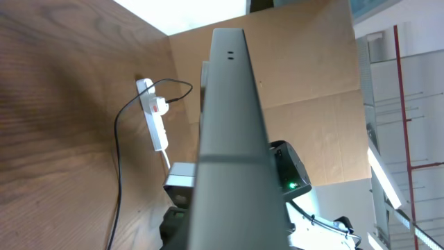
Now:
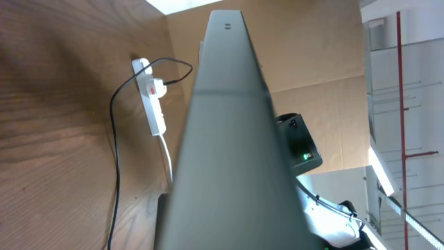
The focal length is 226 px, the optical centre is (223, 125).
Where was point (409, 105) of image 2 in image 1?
[412, 116]
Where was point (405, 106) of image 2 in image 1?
[408, 117]
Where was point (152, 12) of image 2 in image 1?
[156, 34]
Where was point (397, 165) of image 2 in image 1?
[403, 177]
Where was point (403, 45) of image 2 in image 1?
[402, 57]
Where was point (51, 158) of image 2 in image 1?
[62, 174]
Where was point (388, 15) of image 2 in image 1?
[386, 29]
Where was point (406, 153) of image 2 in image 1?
[412, 164]
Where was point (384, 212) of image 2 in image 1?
[393, 225]
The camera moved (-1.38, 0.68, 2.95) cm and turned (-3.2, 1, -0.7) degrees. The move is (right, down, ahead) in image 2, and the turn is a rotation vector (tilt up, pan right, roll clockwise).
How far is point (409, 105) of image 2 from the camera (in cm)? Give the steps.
Same point in image 1: (412, 116)
Lens distortion: small
With the camera's turn undone = (412, 116) rotated by (3.2, -1, 0.7) degrees = (406, 106)
Disparity in x = 406 − 409 = -3 px, too small to triangulate
Depth by eye ≈ 310.1 cm
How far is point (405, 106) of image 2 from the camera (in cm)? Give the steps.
Same point in image 1: (408, 117)
Lens distortion: small
With the camera's turn undone = (408, 117) rotated by (3.2, -1, 0.7) degrees = (402, 107)
Disparity in x = 402 − 405 = -3 px, too small to triangulate
Depth by eye ≈ 311.0 cm
